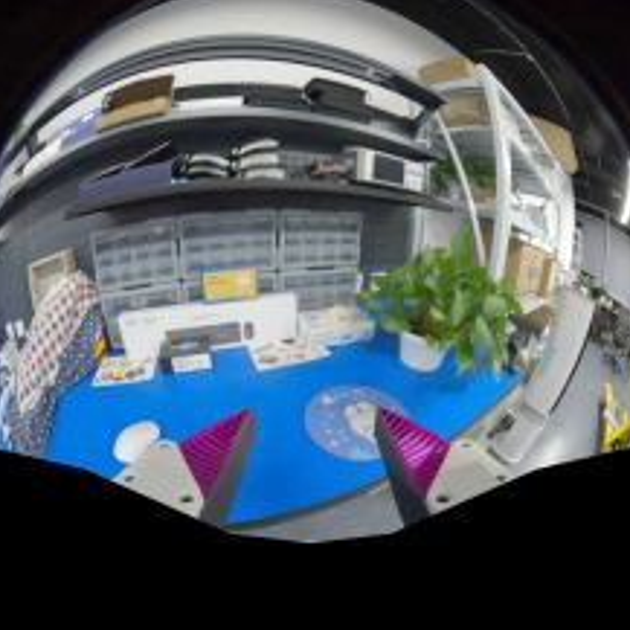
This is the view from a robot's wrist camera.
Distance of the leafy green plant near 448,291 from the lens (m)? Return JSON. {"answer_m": 0.493}
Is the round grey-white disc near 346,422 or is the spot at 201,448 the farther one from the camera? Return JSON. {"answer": "round grey-white disc near 346,422"}
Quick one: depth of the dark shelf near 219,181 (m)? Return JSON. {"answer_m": 0.467}
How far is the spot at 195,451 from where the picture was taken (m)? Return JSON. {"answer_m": 0.095}
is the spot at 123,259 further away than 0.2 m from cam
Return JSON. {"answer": true}
